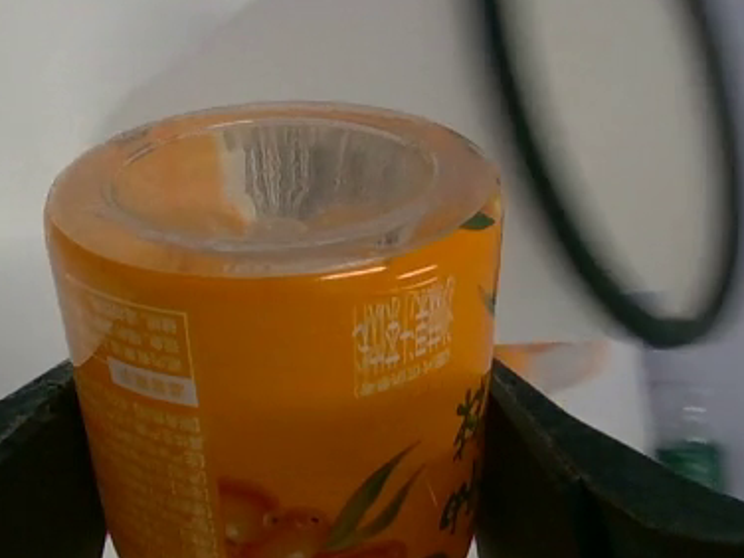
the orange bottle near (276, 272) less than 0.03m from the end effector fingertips No
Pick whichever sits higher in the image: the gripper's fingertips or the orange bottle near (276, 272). The orange bottle near (276, 272)
